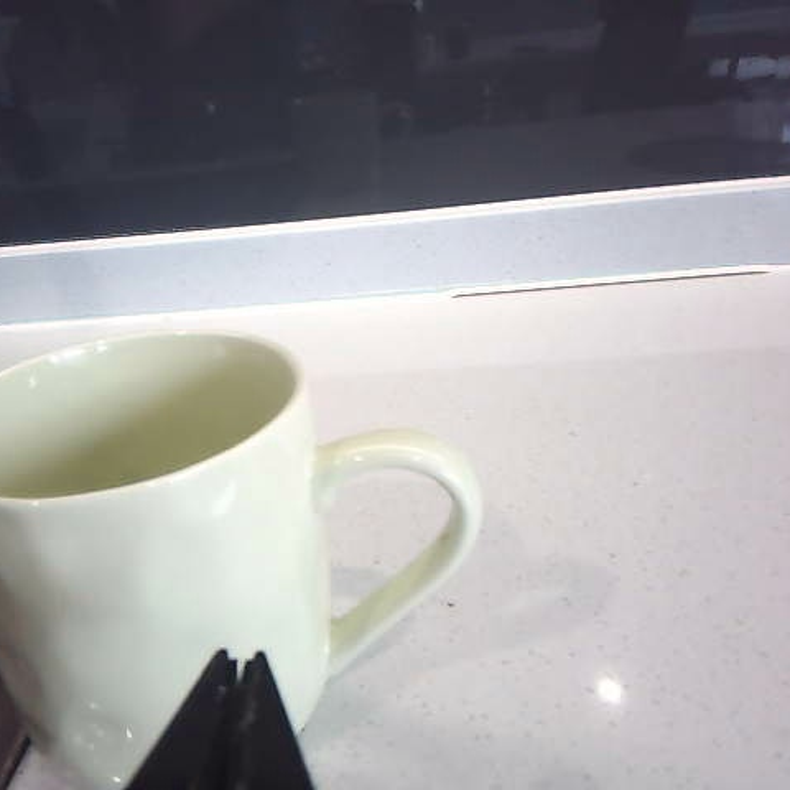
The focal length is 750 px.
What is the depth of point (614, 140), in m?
0.47
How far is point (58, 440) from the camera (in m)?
0.20
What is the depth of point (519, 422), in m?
0.33
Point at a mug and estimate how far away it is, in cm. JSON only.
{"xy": [132, 529], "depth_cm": 13.9}
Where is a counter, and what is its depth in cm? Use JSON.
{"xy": [636, 542], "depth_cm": 24.9}
